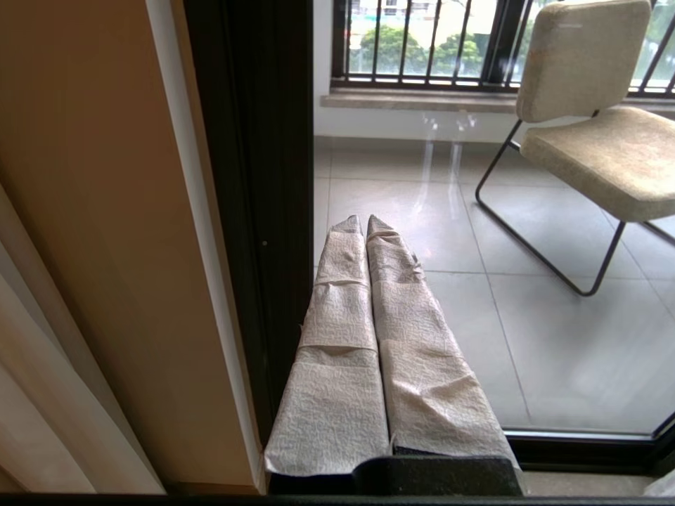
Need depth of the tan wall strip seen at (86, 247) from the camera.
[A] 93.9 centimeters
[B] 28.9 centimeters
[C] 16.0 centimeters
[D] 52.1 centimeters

D

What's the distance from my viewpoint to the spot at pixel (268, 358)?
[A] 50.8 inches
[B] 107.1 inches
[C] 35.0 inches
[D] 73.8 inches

C

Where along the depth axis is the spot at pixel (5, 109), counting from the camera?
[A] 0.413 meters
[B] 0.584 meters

A

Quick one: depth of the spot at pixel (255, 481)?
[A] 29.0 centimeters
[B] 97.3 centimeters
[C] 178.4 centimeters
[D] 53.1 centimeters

B

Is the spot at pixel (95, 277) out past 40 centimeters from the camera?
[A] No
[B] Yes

B

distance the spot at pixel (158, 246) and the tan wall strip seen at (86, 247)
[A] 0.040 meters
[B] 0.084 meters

B

